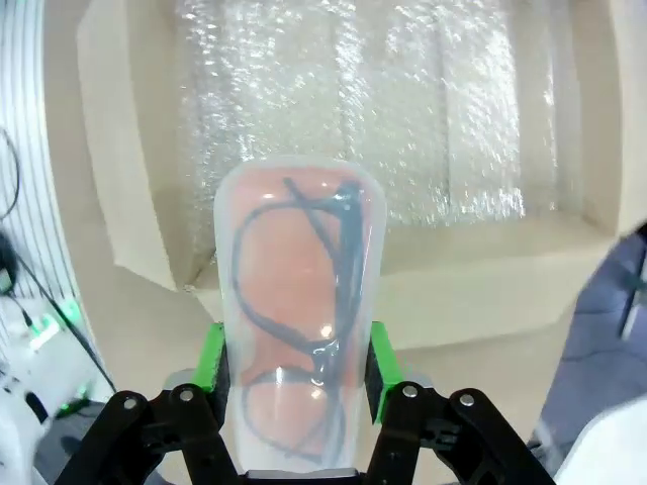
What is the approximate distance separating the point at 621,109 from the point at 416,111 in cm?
18.3

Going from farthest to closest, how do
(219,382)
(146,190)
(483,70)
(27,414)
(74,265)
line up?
(27,414)
(74,265)
(483,70)
(146,190)
(219,382)

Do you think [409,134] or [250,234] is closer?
[250,234]

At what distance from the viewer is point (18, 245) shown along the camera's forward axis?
1.674ft

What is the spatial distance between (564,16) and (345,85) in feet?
0.73

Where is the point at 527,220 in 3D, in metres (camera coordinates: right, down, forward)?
(0.183, -0.027, 0.294)

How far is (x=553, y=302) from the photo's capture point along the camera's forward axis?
0.989 ft

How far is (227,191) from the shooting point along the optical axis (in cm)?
11.6

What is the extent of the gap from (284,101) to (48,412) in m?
0.61

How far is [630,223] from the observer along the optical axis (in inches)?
9.38

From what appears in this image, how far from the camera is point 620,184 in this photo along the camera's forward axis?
23.1cm

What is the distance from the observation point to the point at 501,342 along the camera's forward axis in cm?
38.6

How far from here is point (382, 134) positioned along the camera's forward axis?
301mm

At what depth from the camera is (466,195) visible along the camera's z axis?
1.007 ft

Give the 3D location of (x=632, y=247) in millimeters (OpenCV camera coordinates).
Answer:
(1464, -15, 1291)

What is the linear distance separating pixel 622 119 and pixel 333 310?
286mm

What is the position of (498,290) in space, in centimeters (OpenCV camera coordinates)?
(14.2, 3.3, 27.3)

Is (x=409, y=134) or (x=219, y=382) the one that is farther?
(x=409, y=134)

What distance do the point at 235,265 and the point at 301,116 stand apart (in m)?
0.21

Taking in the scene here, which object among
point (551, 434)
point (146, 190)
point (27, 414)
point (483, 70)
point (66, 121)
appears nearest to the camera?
point (146, 190)

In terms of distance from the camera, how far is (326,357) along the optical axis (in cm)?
12.9

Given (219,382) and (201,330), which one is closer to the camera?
(219,382)

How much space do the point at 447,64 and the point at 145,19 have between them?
24.3cm
